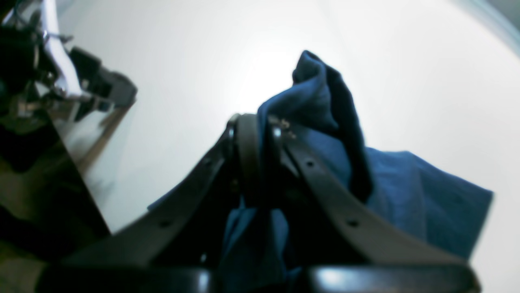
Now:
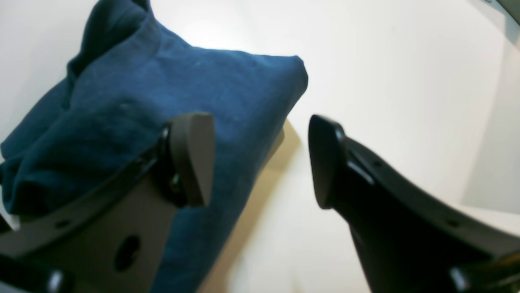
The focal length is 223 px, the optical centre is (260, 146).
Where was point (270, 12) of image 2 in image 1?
[396, 104]
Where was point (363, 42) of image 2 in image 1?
[497, 147]
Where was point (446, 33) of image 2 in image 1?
out of view
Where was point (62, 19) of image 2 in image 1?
[217, 92]
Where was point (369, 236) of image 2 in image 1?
on the gripper
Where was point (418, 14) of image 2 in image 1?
out of view
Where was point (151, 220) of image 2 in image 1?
on the gripper
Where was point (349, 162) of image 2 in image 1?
on the gripper
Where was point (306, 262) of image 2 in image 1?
out of view
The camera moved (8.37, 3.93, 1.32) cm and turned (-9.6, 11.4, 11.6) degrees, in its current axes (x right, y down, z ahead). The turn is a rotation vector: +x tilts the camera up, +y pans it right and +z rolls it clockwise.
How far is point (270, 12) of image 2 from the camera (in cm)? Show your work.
In image 1: (396, 104)
Lens distortion: small
Without the rotation = (396, 104) rotated by (9.6, -11.4, -11.6) degrees = (333, 48)
Parallax in x = 333 - 270 = 63 px
Pixels from centre = 333 - 260 = 73 px
Depth = (focal length * move right - pixels from centre * move ahead) / parallax = (223 * 8.37 - 73 * 1.32) / 63 = (1866.51 - 96.36) / 63 = 1770.15 / 63 = 28.1 cm
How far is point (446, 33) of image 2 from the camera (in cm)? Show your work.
In image 1: out of view, so can't triangulate
Estimated depth: about 34.2 cm
